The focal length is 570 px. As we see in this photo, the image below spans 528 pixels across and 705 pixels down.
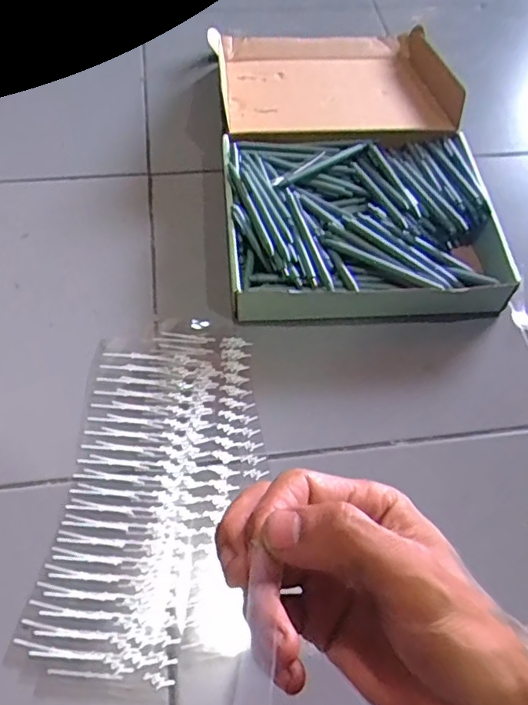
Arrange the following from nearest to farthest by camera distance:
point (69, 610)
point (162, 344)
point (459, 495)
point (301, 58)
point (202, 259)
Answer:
point (69, 610) → point (459, 495) → point (162, 344) → point (202, 259) → point (301, 58)

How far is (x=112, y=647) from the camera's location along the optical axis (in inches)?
17.54

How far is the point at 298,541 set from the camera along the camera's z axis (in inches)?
7.92

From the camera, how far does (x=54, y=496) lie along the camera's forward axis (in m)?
0.508

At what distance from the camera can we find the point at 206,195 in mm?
702

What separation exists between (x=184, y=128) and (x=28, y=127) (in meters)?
0.213

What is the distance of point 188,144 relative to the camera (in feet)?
2.456

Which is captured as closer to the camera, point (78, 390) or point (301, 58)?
point (78, 390)

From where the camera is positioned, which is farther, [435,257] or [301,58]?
[301,58]

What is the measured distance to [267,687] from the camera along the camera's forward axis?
431mm

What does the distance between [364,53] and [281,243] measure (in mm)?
442

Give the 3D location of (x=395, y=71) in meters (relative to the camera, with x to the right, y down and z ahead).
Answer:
(0.187, -0.400, 0.814)

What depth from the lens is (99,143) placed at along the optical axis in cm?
75.2

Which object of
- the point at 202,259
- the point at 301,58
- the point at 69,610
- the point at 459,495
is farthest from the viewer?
the point at 301,58

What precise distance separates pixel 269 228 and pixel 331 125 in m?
0.202

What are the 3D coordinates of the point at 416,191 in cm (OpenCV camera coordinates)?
(17.6, -18.6, 66.1)

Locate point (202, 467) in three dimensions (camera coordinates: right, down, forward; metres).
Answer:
(-0.057, 0.107, 0.531)

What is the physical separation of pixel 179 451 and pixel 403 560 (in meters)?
0.364

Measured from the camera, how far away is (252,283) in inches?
23.85

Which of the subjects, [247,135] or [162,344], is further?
[247,135]

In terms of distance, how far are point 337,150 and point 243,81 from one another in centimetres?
20.7

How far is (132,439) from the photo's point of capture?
1.772ft

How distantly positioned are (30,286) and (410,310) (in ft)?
1.351
